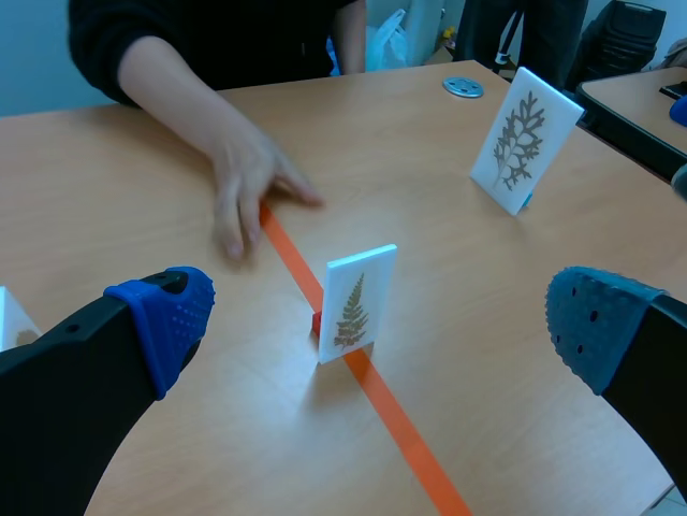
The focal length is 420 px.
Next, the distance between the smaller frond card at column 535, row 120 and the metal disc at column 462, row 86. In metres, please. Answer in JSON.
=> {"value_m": 0.311}
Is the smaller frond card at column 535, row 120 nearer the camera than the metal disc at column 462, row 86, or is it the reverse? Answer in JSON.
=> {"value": "smaller frond card"}
